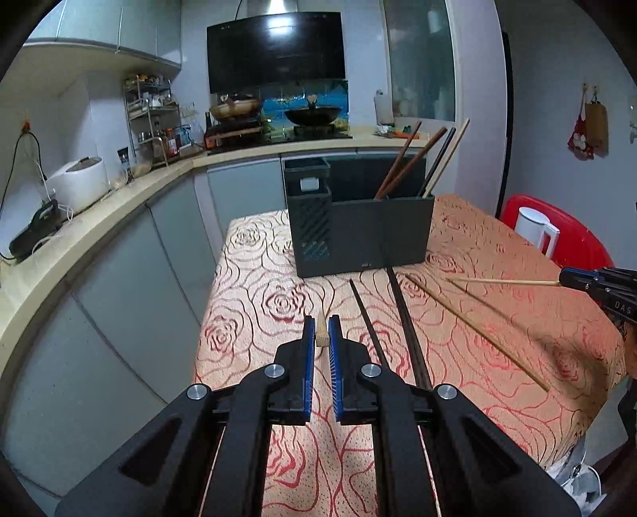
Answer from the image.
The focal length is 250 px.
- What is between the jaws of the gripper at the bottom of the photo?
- A pale wooden stick
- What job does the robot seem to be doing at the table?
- It seems to be picking up chopsticks and putting them in the container.
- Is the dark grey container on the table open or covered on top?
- It is open on top.
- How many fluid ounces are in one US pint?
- 16 fluid ounces
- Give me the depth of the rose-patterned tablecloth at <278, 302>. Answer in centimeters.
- That's 32.8 cm.
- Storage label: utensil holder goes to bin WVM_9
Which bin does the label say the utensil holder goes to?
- WVM_9
